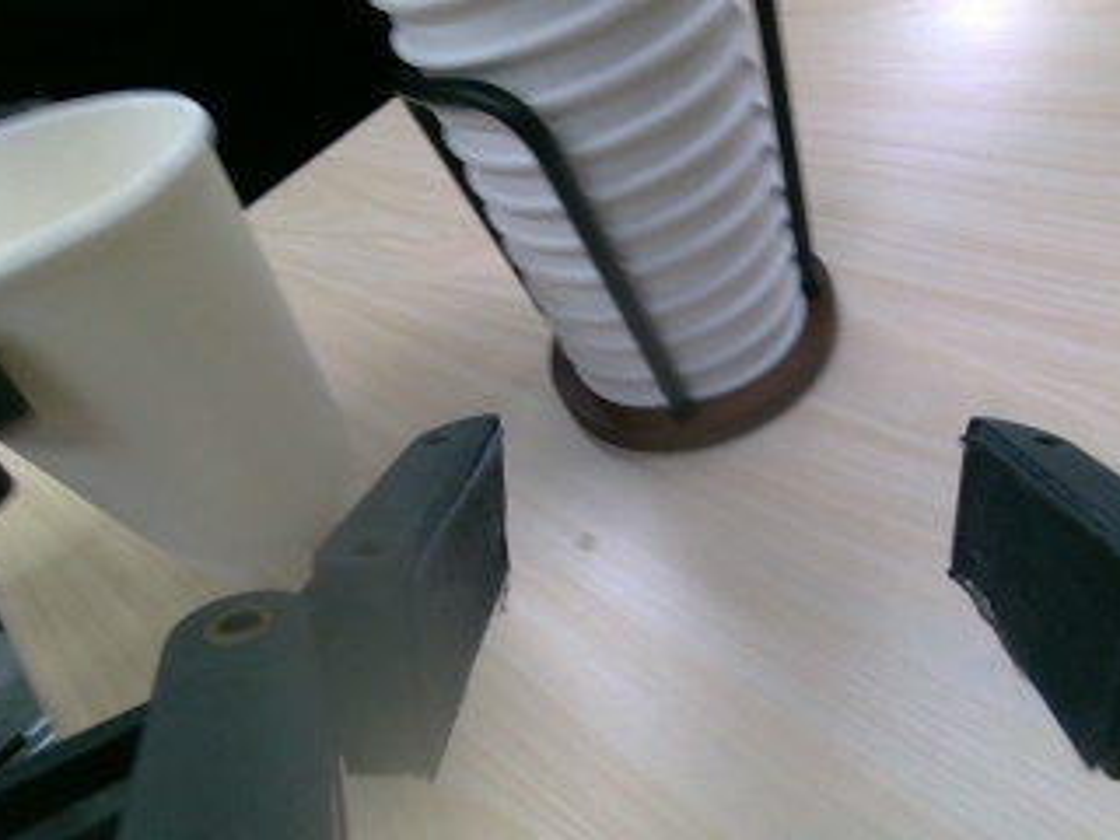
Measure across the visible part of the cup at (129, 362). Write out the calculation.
Actual size ≈ 12.5 cm
Edges: (21, 116), (219, 564)
Apparent size = √((219 - 21)² + (564 - 116)²) = 490 px
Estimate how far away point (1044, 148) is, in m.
0.297
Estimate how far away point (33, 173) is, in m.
0.193
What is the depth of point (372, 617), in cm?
6.9
